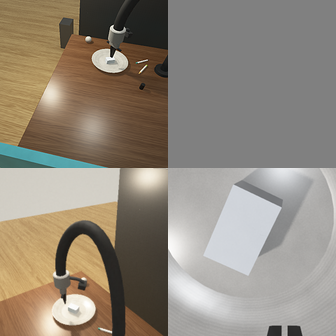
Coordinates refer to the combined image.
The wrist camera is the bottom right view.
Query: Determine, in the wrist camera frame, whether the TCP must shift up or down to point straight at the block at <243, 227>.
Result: That's a move up.
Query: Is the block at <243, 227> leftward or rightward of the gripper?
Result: That's left.
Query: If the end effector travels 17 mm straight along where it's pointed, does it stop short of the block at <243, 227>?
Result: yes
